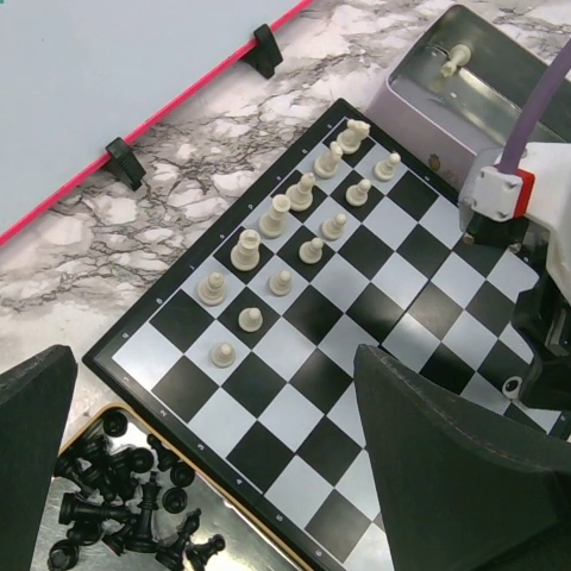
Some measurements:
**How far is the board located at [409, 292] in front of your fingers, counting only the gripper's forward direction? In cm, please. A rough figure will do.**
Roughly 15 cm.

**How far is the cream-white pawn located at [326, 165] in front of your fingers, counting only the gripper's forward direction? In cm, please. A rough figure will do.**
Roughly 23 cm.

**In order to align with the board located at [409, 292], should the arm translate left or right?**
Easy: right.

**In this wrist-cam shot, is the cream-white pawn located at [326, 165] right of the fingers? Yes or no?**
yes

